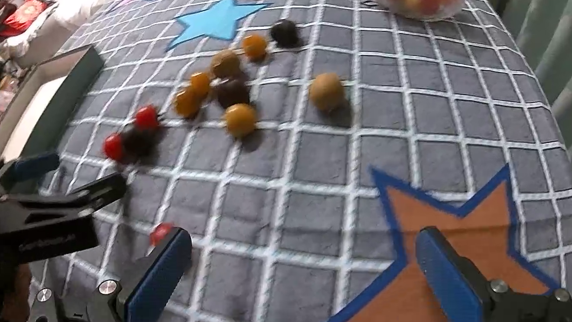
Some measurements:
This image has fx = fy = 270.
What is the direct line distance between the brown fruit at 225,61 and the tan round fruit at 326,93? Answer: 0.086 m
open gripper how much for the tan round fruit at 326,93? Answer: 0.023 m
Estimate depth: the tan round fruit at 326,93. Answer: 0.167 m
